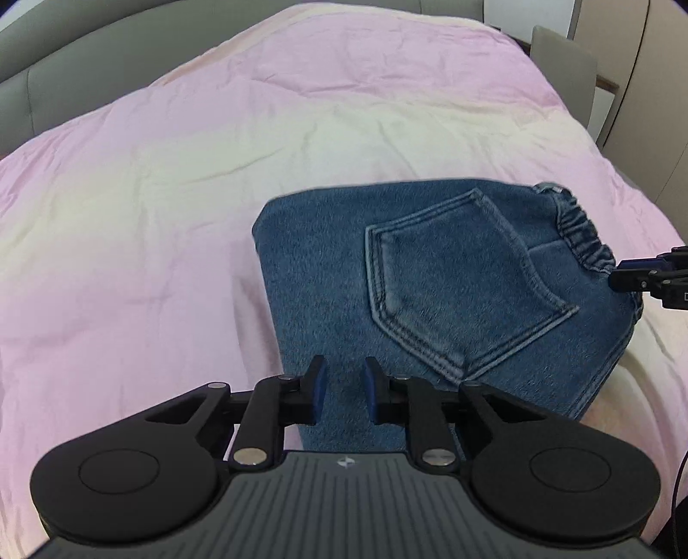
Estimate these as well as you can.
Question: How far is point 258,343 from where the picture was taken (meters)? Number only.
Answer: 0.221

Question: How far is point 116,402 from where the picture was taken (meters)? Number only.
Answer: 0.184

Question: How far is point 93,208 from where the picture was taken (meters)? Number only.
Answer: 0.289

Question: How far is point 507,472 from where the picture was taken (meters)? Number only.
Answer: 0.052

Question: How far is point 347,154 from where the picture was taken (meters)? Number only.
Answer: 0.364

Question: How far is point 340,63 from where the picture was taken (meters)? Number only.
Answer: 0.500

Question: what depth is point 338,9 at
Use meters. Number only.
Answer: 0.558

Question: Using depth, how far is point 258,343 from point 116,402 (meters)? Number only.
Answer: 0.127

